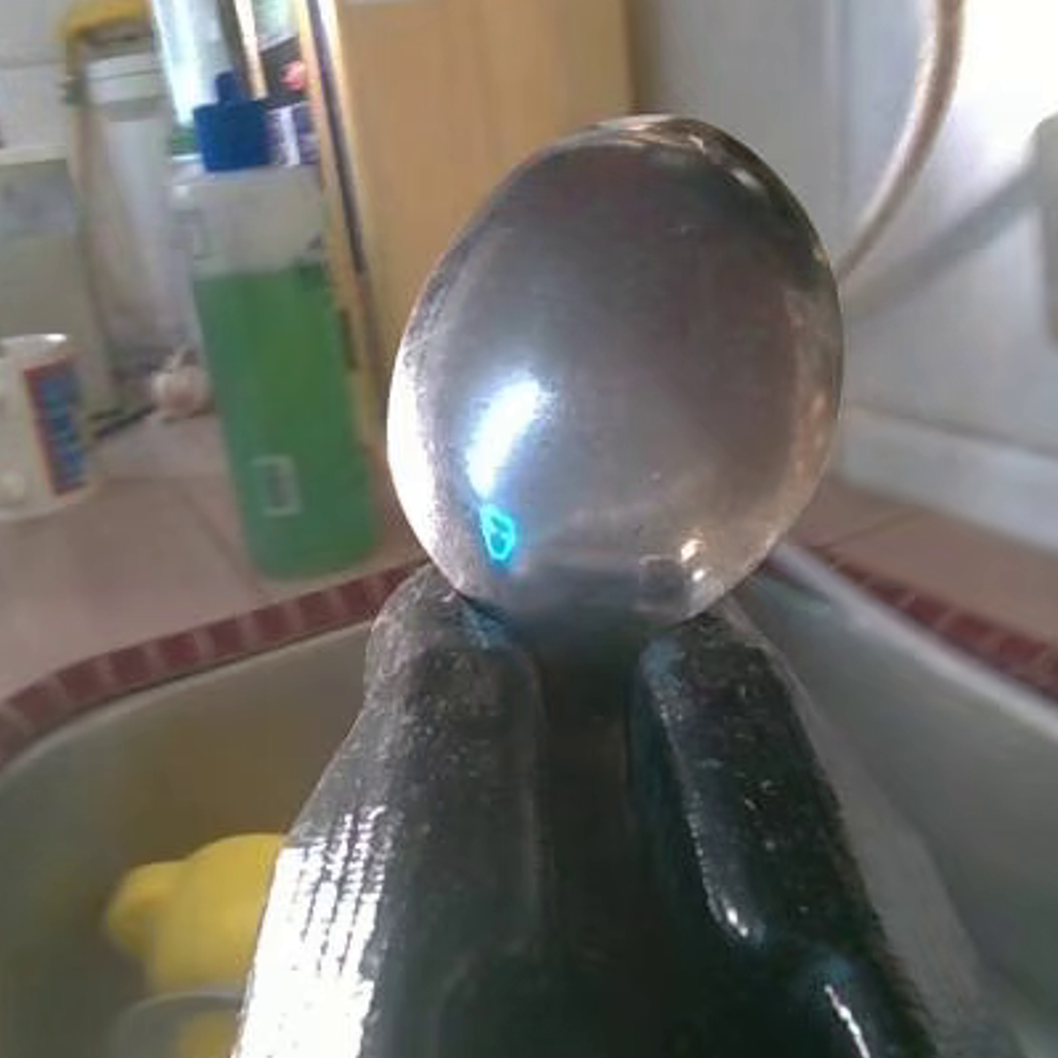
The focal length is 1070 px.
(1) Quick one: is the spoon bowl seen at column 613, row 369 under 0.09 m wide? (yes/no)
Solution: Yes
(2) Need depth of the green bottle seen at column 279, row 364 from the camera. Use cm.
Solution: 43.3 cm
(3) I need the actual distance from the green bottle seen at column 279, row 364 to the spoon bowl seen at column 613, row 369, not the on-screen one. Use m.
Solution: 0.371 m
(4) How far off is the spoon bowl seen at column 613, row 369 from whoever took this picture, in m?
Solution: 0.079 m
